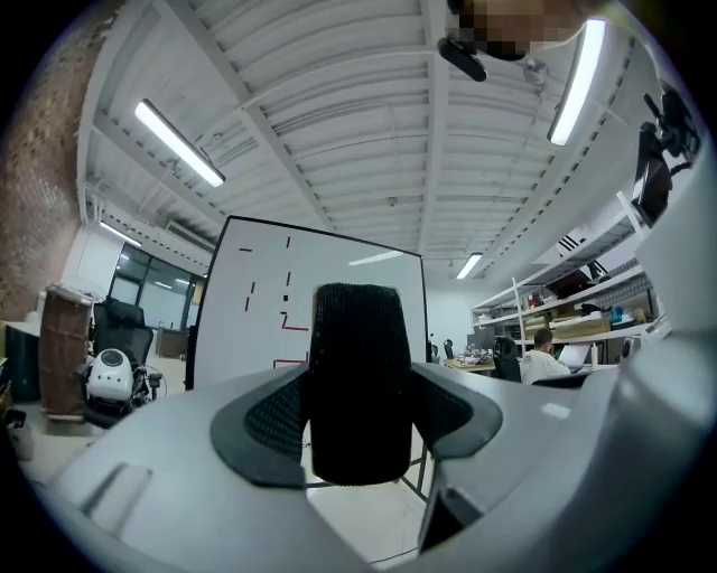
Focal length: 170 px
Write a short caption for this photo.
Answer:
A gripper holds a dark textured block in a bright, white-ceilinged workspace.
Please report the distance between the lens and the point at (x=303, y=210). I need it in feet.
Answer:
8.0
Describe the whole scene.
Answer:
A fisheye view shows a gripper holding a black textured block in front of a large white board with red marks. The room has a white beamed ceiling with bright tube lights, a brick wall on the left and shelves on the right. A person in a white top sits at a desk on the right, and an office chair with a white device on it stands on the left.
From where this photo was taken, how far away is the black textured block near (x=360, y=381) (feet)?
Answer:
0.3
Estimate how far from the lens the point at (x=495, y=227) is. I need it in feet.
Answer:
8.0
Is the point at (x=304, y=231) at less than 1ft from the camera? (yes/no)
Answer:
No.
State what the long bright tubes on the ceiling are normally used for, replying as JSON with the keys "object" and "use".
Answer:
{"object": "ceiling lights", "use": "lighting up the room"}
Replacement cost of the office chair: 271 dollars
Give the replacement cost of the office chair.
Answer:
271 dollars
